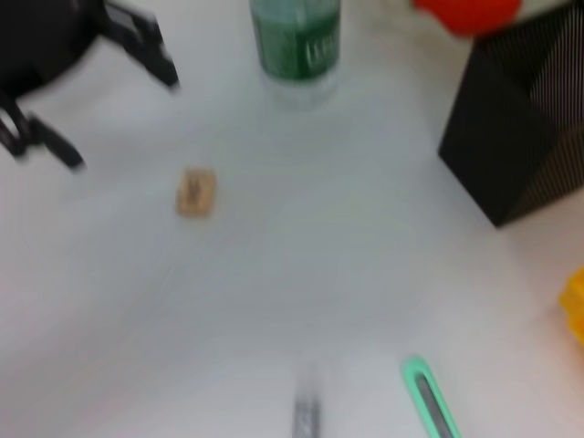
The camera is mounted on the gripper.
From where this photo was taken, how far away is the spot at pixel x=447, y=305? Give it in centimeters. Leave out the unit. 33.6
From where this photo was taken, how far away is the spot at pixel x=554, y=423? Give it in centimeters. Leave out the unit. 30.4
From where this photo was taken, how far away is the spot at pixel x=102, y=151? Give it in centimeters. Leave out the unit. 40.0
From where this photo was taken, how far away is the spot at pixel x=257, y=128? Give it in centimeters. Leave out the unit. 40.4
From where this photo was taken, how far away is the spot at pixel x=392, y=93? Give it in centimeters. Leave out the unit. 41.4
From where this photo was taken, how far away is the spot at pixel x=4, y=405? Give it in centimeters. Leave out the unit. 32.0
